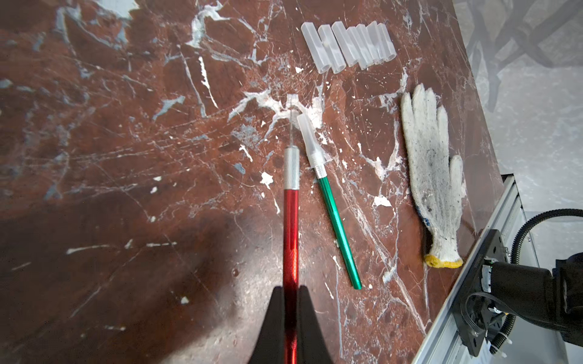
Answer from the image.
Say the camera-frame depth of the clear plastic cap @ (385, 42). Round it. Close to 24 cm.
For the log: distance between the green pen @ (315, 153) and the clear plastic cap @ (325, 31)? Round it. My estimate is 11 cm.
